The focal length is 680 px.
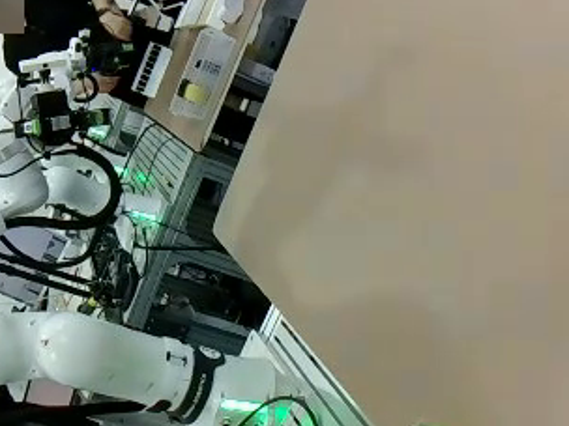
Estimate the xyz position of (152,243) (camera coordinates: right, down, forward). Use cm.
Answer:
(-40.8, 9.5, 208.0)

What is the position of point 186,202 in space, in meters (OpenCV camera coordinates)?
(-0.307, -0.034, 2.117)

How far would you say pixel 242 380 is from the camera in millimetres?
1038

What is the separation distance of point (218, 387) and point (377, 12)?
1.970ft

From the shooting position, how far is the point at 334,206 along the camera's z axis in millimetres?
835

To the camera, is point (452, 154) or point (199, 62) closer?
point (452, 154)

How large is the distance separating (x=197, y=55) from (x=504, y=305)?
70.86 inches

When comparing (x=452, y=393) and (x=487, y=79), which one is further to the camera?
(x=487, y=79)

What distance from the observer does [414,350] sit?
607mm

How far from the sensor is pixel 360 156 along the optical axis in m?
0.821

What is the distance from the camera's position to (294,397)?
1011mm

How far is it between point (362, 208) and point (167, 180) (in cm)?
155.0

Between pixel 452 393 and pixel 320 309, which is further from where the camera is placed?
pixel 320 309

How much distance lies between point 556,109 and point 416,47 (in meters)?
0.276

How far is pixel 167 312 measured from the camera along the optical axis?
2.443m

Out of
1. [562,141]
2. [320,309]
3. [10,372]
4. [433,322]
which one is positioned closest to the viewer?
[562,141]

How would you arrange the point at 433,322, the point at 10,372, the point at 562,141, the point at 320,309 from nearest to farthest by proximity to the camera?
1. the point at 562,141
2. the point at 433,322
3. the point at 320,309
4. the point at 10,372

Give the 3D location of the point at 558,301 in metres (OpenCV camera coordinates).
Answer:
(0.206, 0.063, 0.478)

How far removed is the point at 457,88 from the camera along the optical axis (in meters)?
0.685

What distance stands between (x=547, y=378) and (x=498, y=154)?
0.218 metres

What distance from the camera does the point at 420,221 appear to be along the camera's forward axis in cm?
66.9

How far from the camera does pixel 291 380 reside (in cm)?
104.3

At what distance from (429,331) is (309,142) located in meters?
0.432
